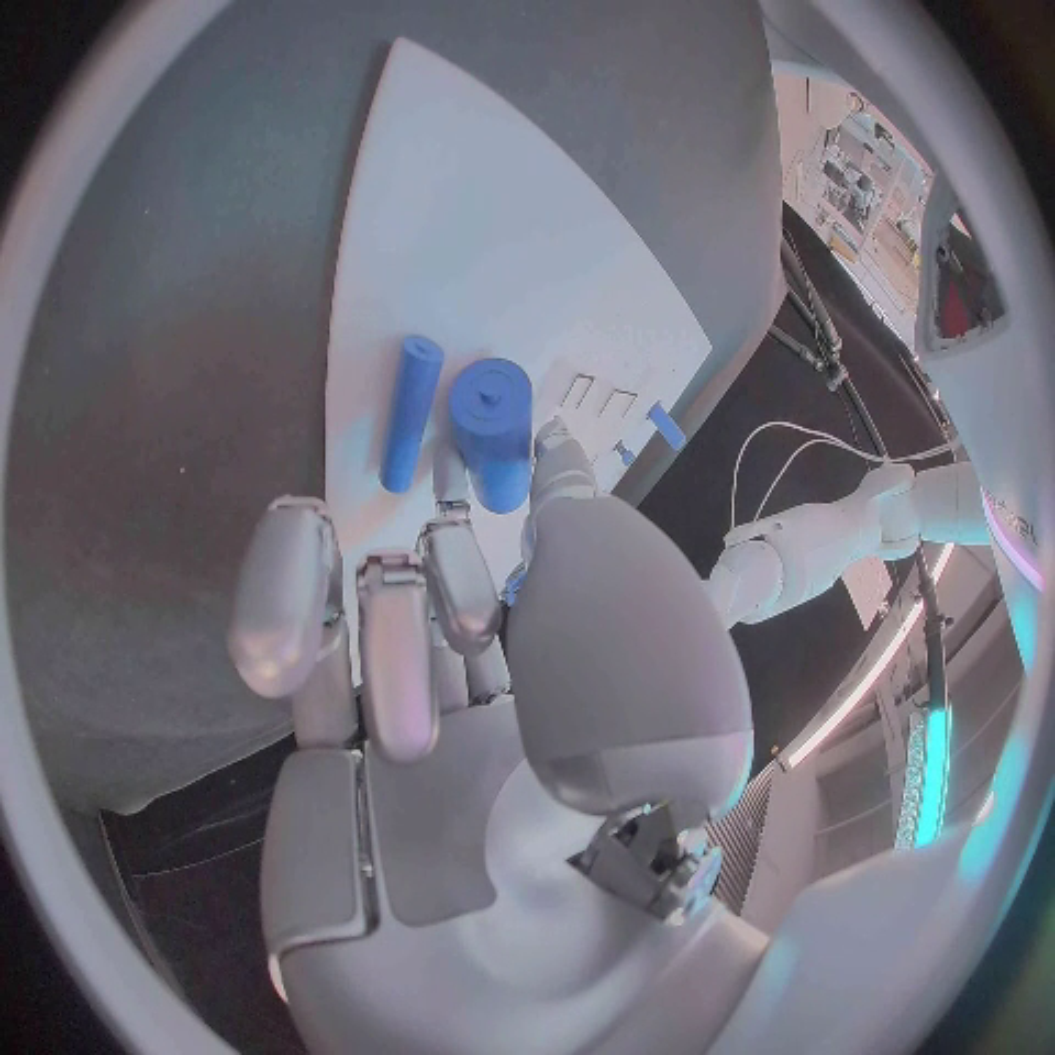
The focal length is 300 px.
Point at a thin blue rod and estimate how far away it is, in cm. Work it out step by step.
Position in the image: (409, 409)
Endpoints: (398, 494), (424, 340)
Apparent size = √((424 - 398)² + (494 - 340)²) = 156 px
True size ≈ 5.0 cm
Depth = focal length · true size / apparent size = 300 · 5.0 / 156 = 9.6 cm
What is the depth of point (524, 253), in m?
0.09
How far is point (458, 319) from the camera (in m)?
0.09
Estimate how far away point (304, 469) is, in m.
0.10
